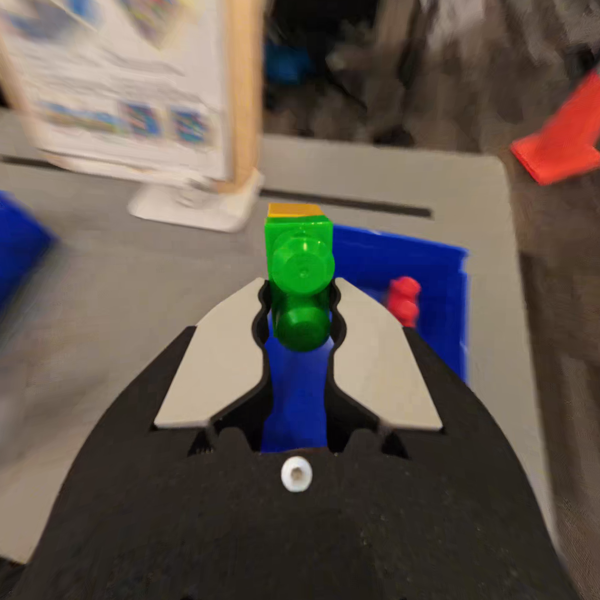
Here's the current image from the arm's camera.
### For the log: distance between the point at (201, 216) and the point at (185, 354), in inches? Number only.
18.0

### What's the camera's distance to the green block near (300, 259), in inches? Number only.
4.1

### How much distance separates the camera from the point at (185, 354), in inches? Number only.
3.2

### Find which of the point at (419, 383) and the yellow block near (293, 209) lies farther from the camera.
yellow block near (293, 209)

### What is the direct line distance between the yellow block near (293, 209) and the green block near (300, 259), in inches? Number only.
1.9

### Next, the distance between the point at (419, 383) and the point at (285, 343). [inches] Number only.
2.5

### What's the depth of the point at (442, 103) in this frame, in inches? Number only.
67.4

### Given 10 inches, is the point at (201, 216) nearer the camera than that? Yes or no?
no

